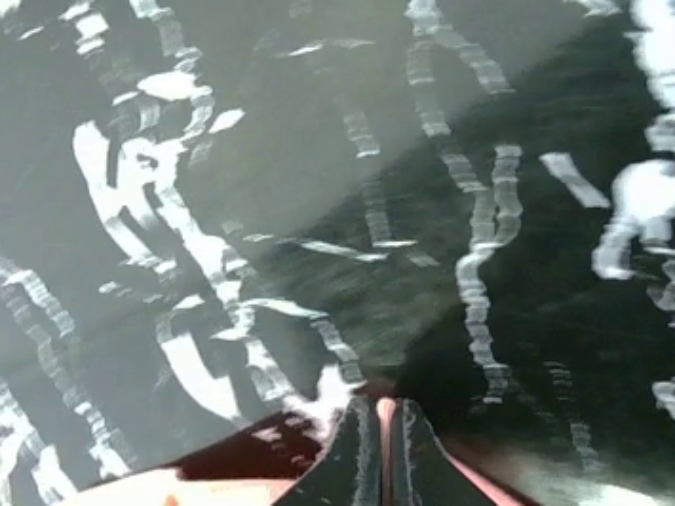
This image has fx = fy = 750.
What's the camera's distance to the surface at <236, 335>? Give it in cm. 17.3 centimeters
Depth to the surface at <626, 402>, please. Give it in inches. 4.9 inches
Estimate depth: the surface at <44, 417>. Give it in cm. 23.0 centimeters
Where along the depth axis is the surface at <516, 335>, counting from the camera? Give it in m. 0.132 meters
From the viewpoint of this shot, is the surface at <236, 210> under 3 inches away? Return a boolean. false
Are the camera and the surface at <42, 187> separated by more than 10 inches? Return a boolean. false
